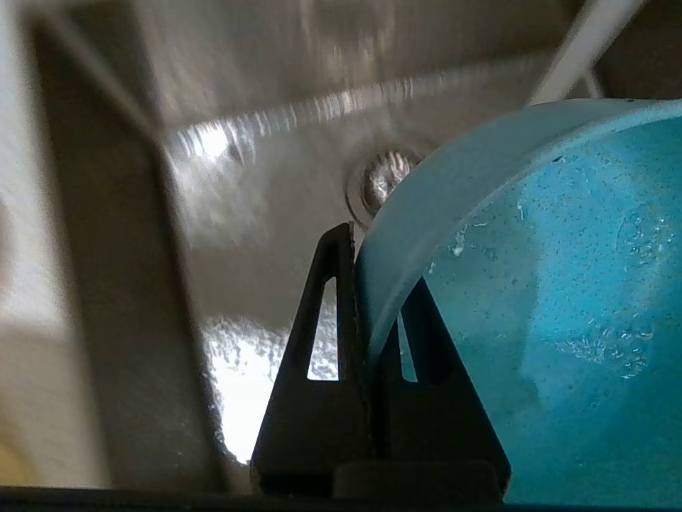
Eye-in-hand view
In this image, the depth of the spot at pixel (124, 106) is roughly 40.4 cm.
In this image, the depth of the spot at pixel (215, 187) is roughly 47.2 cm.
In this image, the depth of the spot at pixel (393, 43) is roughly 44.3 cm.
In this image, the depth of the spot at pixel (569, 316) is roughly 16.9 cm.
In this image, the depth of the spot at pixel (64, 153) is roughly 27.7 cm.
